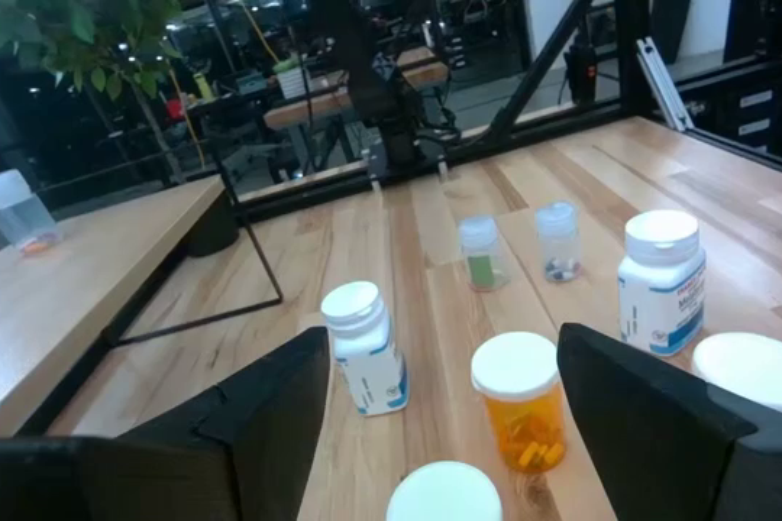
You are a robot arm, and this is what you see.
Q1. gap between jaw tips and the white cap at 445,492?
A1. 101 mm

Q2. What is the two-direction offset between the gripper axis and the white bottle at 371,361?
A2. left by 29 mm, down by 103 mm

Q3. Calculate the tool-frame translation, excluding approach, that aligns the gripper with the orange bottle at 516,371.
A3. right by 46 mm, down by 71 mm

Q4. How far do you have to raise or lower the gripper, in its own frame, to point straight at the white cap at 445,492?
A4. down by 91 mm

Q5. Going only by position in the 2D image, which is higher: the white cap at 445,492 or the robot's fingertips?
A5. the robot's fingertips

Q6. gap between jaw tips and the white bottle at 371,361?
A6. 194 mm

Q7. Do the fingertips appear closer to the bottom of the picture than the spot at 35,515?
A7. no

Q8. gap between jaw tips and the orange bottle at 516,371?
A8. 132 mm

